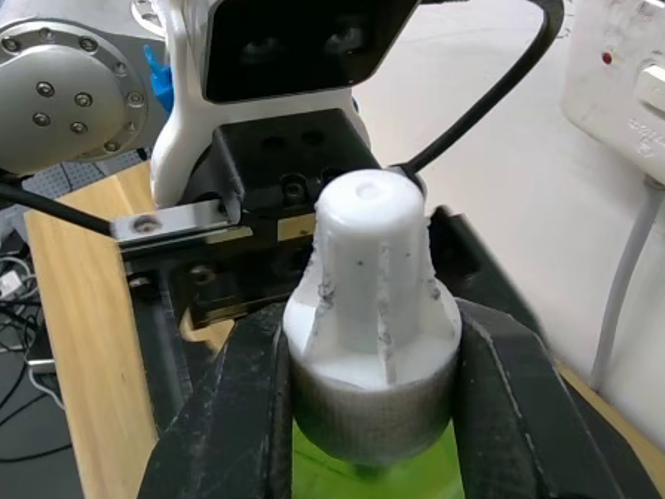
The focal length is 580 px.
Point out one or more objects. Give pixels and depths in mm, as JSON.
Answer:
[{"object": "white cap", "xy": [368, 305], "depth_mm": 76}]

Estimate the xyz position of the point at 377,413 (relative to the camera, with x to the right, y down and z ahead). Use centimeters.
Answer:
(0.6, 2.3, 8.1)

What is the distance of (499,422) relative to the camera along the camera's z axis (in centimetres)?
7.0

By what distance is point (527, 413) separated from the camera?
0.218 feet

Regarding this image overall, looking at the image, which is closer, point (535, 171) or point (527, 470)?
point (527, 470)

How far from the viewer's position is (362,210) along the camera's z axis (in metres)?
0.073

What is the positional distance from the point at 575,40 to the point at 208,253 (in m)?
0.178

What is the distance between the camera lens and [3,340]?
4.083ft

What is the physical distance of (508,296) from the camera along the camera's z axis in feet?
0.452

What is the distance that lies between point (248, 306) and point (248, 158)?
39mm

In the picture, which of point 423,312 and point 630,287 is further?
point 630,287

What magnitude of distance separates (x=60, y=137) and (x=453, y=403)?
17.8 cm

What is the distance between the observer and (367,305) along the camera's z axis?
0.251 feet

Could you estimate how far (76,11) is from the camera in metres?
0.188

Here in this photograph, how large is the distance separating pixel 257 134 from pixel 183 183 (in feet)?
0.099

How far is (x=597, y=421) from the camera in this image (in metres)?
0.069

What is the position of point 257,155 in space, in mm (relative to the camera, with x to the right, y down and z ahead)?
(-19, -23, 144)

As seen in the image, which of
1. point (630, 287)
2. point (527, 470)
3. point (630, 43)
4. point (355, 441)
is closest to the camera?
point (527, 470)
